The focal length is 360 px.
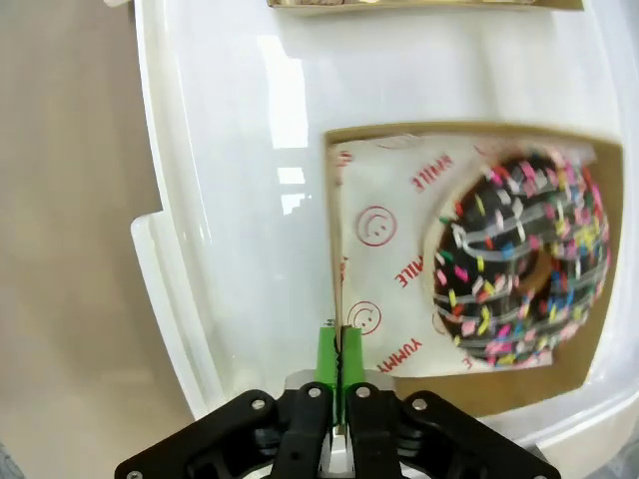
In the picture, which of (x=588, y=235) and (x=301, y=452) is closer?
(x=301, y=452)

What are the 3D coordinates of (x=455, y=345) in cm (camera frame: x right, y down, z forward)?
(6.6, 4.8, 16.3)

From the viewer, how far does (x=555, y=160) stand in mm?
137

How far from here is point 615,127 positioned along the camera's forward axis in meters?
0.147

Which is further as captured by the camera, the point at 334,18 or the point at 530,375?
the point at 530,375

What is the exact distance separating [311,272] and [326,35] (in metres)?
0.105

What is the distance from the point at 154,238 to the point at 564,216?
0.178 m

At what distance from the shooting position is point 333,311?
167 millimetres

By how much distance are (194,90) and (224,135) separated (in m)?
0.025

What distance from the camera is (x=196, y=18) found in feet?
0.433

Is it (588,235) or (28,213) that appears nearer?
(588,235)

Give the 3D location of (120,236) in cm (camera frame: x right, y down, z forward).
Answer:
(-10.1, -0.6, 16.4)

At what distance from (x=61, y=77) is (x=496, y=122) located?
0.729ft

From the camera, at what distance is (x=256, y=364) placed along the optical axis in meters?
0.169

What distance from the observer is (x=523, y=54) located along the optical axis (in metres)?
0.138

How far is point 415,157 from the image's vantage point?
15.0 centimetres

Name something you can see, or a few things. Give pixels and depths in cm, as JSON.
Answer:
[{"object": "cardboard tray", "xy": [499, 388], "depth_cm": 16.7}]

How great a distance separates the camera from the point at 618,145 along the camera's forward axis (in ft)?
0.465
